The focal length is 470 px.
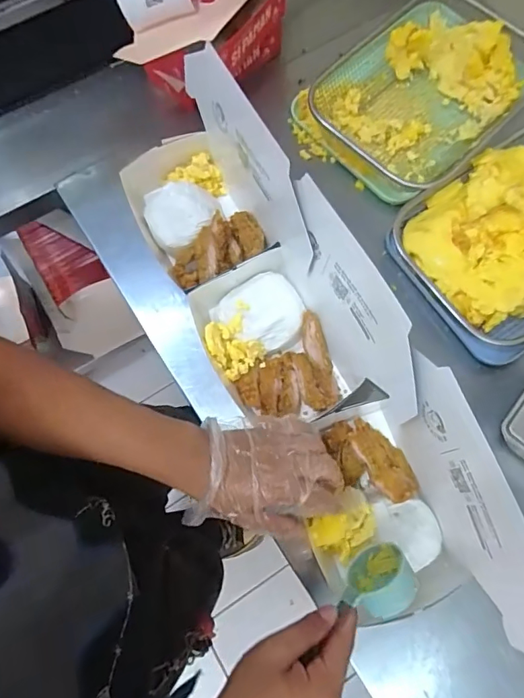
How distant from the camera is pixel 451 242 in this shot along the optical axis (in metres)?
0.52

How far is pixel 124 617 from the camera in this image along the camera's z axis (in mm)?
366

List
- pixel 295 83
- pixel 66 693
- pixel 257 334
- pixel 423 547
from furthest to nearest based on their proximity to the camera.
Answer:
pixel 295 83 > pixel 257 334 > pixel 423 547 > pixel 66 693

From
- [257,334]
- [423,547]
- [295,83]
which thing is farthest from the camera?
[295,83]

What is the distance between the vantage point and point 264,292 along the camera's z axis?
538mm

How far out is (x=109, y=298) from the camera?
1.25 m

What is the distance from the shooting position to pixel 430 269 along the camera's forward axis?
530mm

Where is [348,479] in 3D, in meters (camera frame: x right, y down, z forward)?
(0.093, 0.137, 0.500)

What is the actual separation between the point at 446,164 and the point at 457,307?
0.20m

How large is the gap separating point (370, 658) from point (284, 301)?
372 mm

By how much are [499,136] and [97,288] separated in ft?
3.20

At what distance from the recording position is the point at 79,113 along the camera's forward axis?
2.308 ft

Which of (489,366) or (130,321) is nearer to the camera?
(489,366)

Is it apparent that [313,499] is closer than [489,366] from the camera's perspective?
Yes

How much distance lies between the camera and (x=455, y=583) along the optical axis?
0.43 meters

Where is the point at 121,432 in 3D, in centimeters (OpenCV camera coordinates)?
(-11.3, 6.7, 39.9)

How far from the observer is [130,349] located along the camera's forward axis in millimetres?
1416

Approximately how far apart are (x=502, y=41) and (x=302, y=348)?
468 millimetres

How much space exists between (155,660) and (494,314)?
494mm

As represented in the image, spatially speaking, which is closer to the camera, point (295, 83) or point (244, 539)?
point (295, 83)

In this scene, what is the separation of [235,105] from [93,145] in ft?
0.73

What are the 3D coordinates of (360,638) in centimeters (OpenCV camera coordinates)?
(10.2, 29.3, 48.4)

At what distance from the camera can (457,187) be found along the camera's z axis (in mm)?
549
